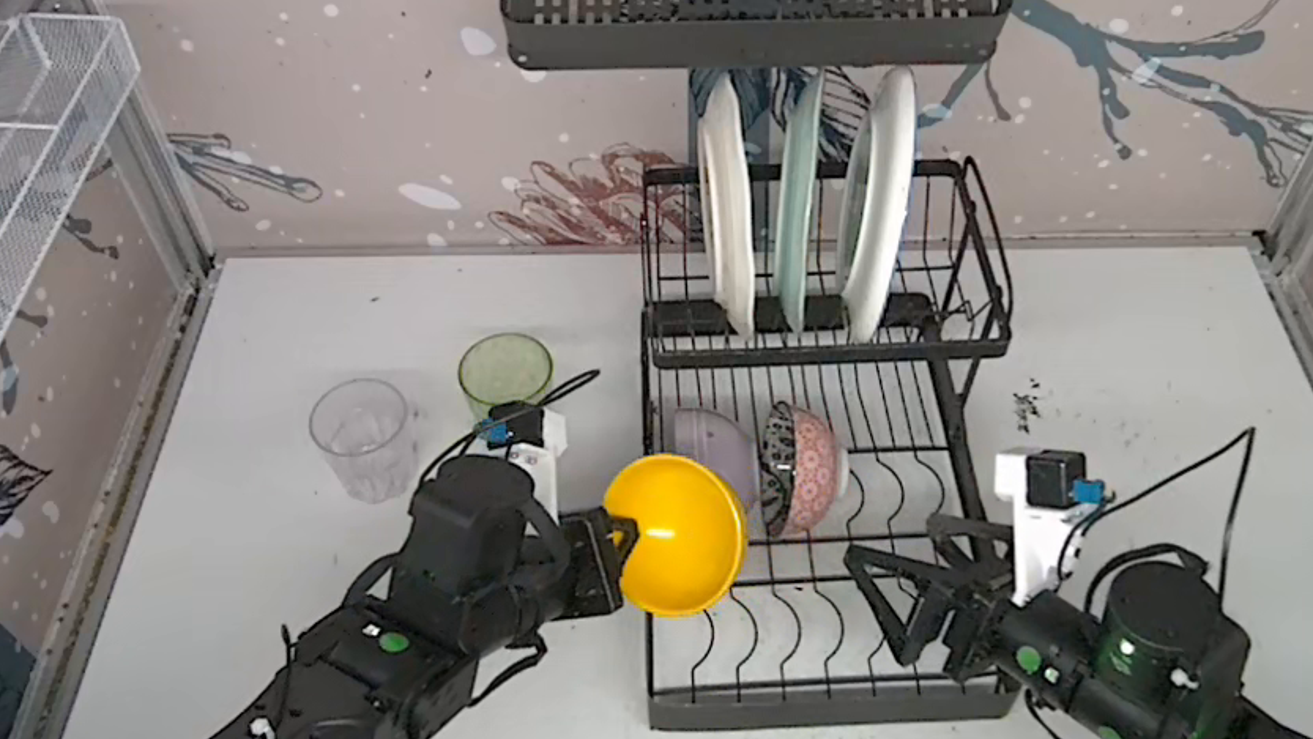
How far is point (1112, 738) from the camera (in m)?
0.66
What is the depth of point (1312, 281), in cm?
126.8
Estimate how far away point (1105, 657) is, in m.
0.62
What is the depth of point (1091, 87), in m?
1.14
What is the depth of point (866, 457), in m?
1.04
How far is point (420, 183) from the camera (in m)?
1.22
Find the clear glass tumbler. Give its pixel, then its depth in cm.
(363, 426), 104.9 cm
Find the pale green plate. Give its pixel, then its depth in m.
(799, 169), 0.777 m
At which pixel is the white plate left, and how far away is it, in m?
(722, 174), 0.781 m
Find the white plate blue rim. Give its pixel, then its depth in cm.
(878, 216), 77.4 cm
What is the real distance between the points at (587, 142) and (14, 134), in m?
0.51
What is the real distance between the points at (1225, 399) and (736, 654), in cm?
55.0
